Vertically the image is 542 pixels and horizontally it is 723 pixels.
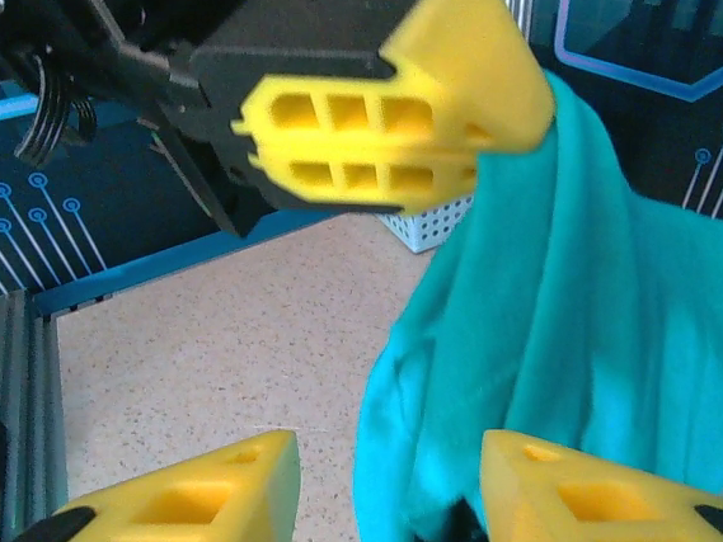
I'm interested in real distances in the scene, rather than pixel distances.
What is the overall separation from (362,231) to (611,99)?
0.371 metres

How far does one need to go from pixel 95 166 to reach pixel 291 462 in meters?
0.602

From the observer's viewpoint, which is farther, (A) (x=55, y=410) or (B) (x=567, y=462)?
(A) (x=55, y=410)

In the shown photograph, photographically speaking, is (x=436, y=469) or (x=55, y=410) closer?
(x=436, y=469)

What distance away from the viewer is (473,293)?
10.3 cm

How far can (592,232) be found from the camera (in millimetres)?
105

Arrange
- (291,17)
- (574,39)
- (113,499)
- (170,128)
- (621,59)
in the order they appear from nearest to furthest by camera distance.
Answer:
(113,499), (291,17), (170,128), (621,59), (574,39)

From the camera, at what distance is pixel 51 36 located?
0.113 metres

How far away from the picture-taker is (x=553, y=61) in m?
0.702

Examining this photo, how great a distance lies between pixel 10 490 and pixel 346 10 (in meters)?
0.474

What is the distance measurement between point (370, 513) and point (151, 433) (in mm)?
366

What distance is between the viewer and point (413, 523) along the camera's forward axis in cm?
11.9

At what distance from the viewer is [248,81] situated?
0.095 metres

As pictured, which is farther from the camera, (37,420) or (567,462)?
(37,420)

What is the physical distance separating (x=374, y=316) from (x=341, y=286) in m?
0.065

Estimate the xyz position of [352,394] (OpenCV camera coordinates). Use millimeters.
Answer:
(-8, 111, 447)

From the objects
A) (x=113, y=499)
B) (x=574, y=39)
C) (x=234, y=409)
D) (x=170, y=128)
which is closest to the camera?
(x=113, y=499)

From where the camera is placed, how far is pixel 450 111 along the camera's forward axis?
0.308 feet

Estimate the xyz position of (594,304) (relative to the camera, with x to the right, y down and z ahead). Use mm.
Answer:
(51, 7, 107)

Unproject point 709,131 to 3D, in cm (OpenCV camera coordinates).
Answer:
(39.2, -15.7, 53.8)

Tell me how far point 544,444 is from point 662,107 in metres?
0.639

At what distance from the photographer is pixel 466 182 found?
11.3cm

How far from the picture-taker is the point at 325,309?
0.539 meters
